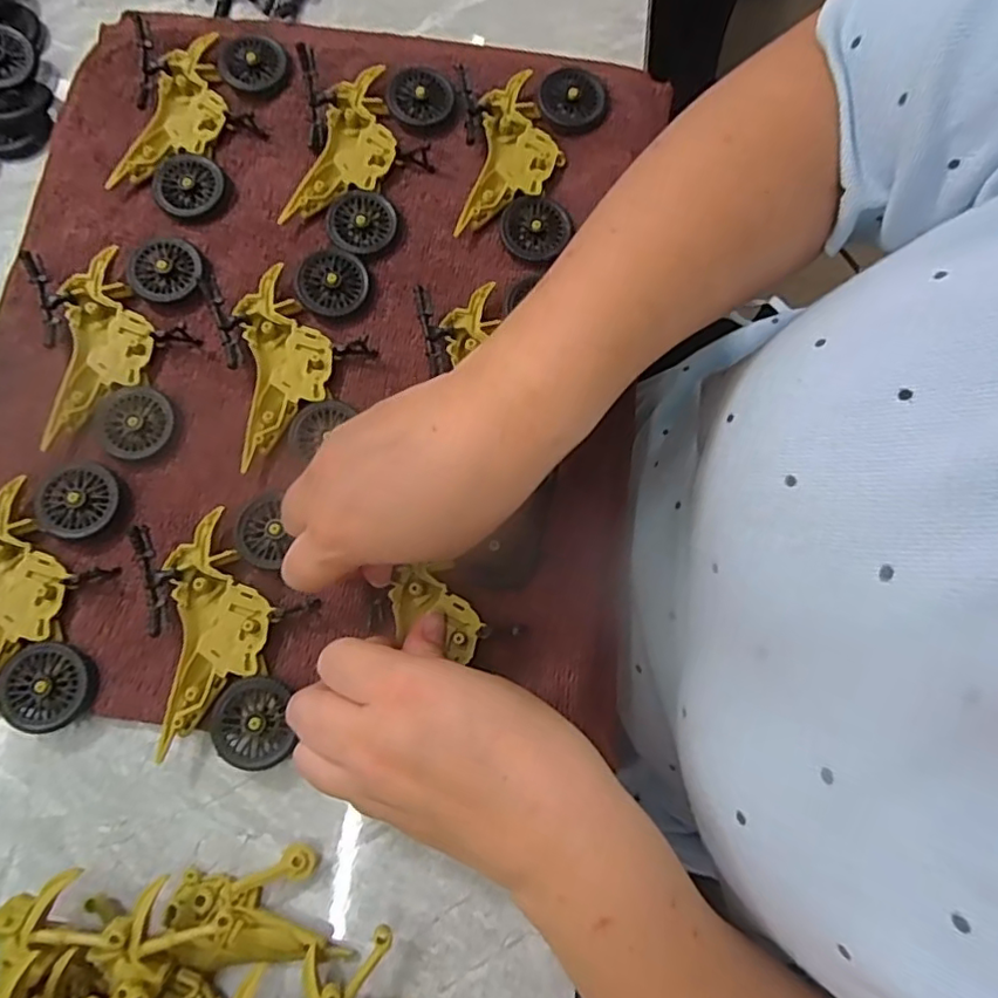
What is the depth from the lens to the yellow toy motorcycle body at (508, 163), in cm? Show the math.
Edge pixels: (514, 74), (486, 224)
True size parallel to the image plane ≈ 8.3 cm
Size in pixels = √((514 − 486)² + (224 − 74)²) = 153 px
Focal length ≈ 670 px
Distance from the camera = focal length × true size / size in pixels = 670 × 8.3 / 153 = 36.3 cm
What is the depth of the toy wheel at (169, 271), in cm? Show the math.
Edge pixels: (125, 271), (203, 271)
True size parallel to the image plane ≈ 4.0 cm
Size in pixels = 203 − 125 = 78 px
Distance from the camera = focal length × true size / size in pixels = 670 × 4.0 / 78 = 34.4 cm
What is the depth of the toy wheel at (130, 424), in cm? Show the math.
Edge pixels: (93, 424), (175, 424)
True size parallel to the image plane ≈ 4.0 cm
Size in pixels = 175 − 93 = 82 px
Distance from the camera = focal length × true size / size in pixels = 670 × 4.0 / 82 = 32.7 cm
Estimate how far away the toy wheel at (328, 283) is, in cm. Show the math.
Edge pixels: (294, 283), (371, 283)
True size parallel to the image plane ≈ 4.0 cm
Size in pixels = 371 − 294 = 77 px
Distance from the camera = focal length × true size / size in pixels = 670 × 4.0 / 77 = 34.8 cm
